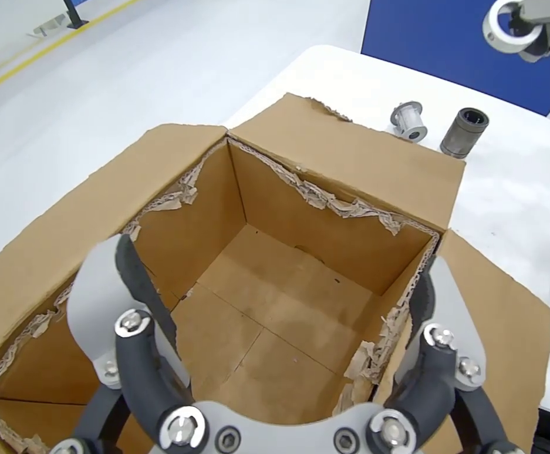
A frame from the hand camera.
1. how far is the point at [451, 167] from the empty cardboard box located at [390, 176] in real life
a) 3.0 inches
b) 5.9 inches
a
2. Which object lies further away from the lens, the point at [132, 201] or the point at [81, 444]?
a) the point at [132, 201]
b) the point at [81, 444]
a
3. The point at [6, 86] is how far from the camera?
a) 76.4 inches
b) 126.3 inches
a
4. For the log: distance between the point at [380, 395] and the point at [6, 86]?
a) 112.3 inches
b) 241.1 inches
a
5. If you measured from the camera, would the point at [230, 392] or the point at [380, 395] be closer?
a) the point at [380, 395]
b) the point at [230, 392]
a
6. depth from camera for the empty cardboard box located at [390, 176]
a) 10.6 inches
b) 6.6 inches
a
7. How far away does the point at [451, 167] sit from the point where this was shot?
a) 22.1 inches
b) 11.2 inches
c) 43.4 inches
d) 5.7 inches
b
